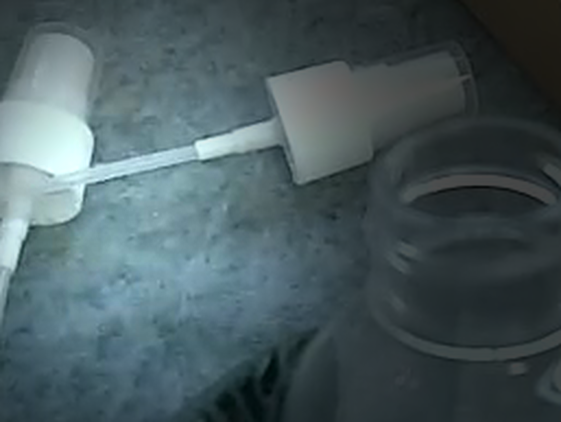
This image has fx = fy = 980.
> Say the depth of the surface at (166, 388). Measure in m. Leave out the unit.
0.195
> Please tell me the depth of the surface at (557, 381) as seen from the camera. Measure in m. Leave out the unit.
0.103
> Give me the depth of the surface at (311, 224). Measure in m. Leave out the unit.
0.207
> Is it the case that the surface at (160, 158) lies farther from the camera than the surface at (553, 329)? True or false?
True.
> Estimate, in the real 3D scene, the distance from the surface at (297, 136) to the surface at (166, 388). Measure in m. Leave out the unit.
0.054
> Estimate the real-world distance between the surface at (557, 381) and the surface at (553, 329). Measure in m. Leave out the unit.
0.006
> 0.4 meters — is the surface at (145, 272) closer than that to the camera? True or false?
True.
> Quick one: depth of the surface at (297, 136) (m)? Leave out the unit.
0.197
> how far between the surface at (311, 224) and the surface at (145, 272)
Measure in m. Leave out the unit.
0.035
